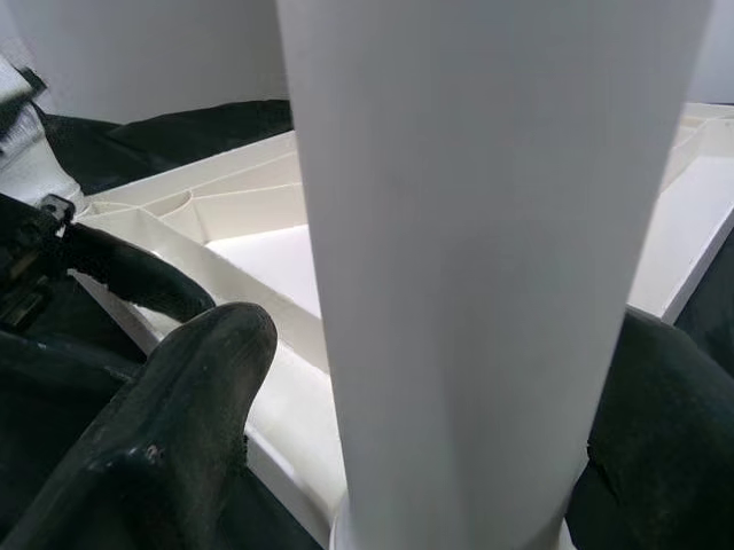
Between pixel x=225, y=315 and pixel x=673, y=510, the one that lies farther from the camera is pixel x=225, y=315.
From pixel x=673, y=510 to pixel x=256, y=327 it is 69 mm.
The camera sees pixel x=256, y=327 at a depth of 86 mm.
Out of pixel x=96, y=269 and pixel x=548, y=495, the one further from the camera is pixel x=96, y=269.
Judging by eye, pixel x=676, y=354 is 65 mm from the camera.
Pixel x=435, y=472 appears at a camera distance of 65 mm.
